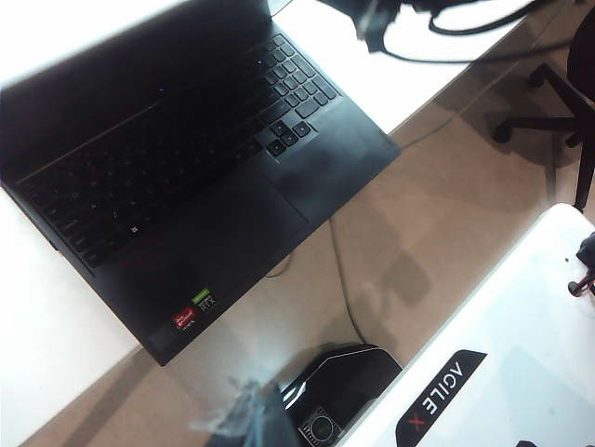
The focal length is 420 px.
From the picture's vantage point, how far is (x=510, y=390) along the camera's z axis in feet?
1.480

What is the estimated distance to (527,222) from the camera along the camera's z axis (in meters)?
1.512

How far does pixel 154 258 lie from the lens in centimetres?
39.3

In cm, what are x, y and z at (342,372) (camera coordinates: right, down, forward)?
(9.3, 37.1, 106.5)

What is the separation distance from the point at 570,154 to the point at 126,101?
1.768 m

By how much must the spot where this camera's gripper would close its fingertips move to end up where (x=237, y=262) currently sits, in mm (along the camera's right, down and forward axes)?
(-57, -1, 317)

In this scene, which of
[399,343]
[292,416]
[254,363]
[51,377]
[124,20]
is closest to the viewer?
[51,377]

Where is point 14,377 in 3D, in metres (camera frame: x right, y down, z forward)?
(-0.237, 0.124, 0.344)

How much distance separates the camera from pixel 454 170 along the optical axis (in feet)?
4.985

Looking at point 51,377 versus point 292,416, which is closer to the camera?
point 51,377

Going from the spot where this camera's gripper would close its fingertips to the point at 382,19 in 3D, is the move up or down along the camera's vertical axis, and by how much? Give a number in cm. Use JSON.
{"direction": "up", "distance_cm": 16.3}

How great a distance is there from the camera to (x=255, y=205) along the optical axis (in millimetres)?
439

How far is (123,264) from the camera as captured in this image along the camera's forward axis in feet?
1.257

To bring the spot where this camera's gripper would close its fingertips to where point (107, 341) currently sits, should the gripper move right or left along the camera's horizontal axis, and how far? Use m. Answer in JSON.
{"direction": "left", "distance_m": 0.163}

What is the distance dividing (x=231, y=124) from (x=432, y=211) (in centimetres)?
109.2

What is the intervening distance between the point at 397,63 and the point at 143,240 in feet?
1.366

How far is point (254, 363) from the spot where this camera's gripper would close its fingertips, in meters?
1.073

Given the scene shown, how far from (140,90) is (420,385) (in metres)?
0.424

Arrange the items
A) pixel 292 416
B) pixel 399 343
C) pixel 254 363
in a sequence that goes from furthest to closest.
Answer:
pixel 399 343 > pixel 254 363 > pixel 292 416

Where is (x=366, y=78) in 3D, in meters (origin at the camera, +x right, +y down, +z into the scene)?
(0.082, -0.195, 0.566)

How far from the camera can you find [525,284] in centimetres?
50.8

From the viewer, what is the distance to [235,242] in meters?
0.418

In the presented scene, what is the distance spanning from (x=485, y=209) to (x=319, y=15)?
1.116 meters

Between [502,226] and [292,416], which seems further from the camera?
[502,226]

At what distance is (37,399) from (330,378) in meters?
0.806

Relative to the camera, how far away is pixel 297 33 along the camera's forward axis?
56.6cm

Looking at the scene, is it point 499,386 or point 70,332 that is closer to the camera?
point 70,332
